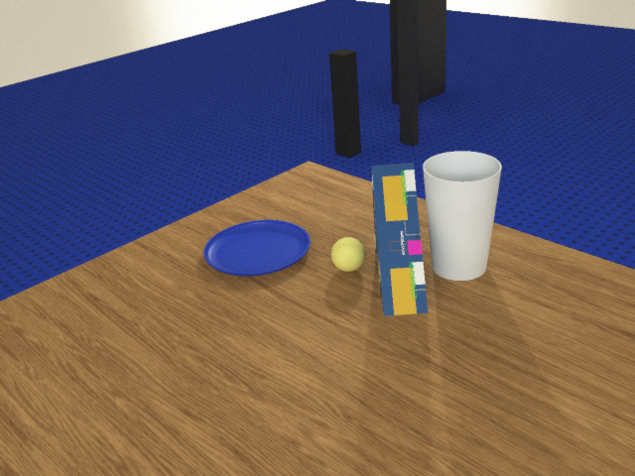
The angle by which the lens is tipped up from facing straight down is 61 degrees.
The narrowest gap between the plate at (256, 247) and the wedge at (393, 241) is 9 cm.
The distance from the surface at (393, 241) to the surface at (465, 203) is 9 cm.
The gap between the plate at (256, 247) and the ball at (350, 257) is 4 cm.
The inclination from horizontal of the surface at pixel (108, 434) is 0 degrees.
